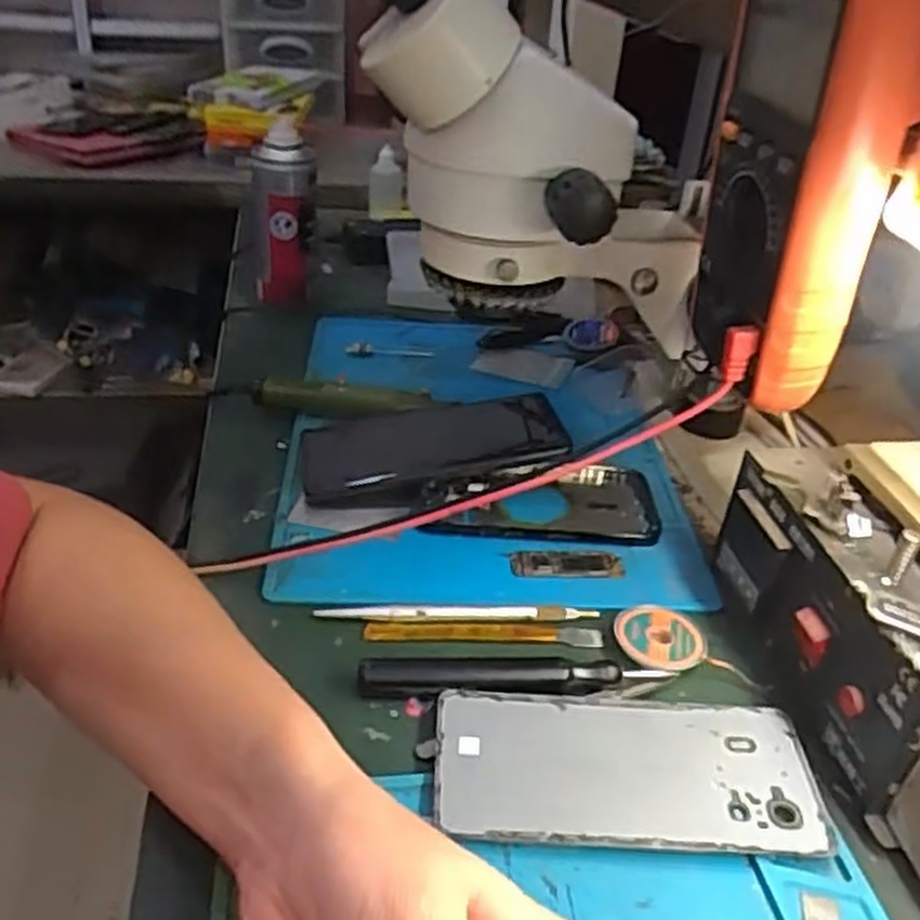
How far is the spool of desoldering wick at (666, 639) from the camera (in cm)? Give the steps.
Opposite edges: (613, 630), (707, 644)
True size across the view ≈ 4.9 cm
Size in the image = √((707 − 613)² + (644 − 630)²) = 95 px
Focal length ≈ 850 px
Depth = focal length × true size ÷ size in the image = 850 × 4.9 ÷ 95 = 43.8 cm
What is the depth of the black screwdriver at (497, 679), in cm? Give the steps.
Opposite edges: (357, 677), (675, 677)
True size across the view ≈ 15.1 cm
Size in the image = 675 − 357 = 318 px
Depth = focal length × true size ÷ size in the image = 850 × 15.1 ÷ 318 = 40.4 cm
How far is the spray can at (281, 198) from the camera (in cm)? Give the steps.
Opposite edges: (284, 116), (284, 302)
True size across the view ≈ 15.8 cm
Size in the image = 302 − 116 = 186 px
Depth = focal length × true size ÷ size in the image = 850 × 15.8 ÷ 186 = 72.2 cm
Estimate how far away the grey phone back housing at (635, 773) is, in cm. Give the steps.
Opposite edges: (434, 765), (818, 786)
True size across the view ≈ 16.7 cm
Size in the image = √((818 − 434)² + (786 − 765)²) = 385 px
Depth = focal length × true size ÷ size in the image = 850 × 16.7 ÷ 385 = 36.9 cm
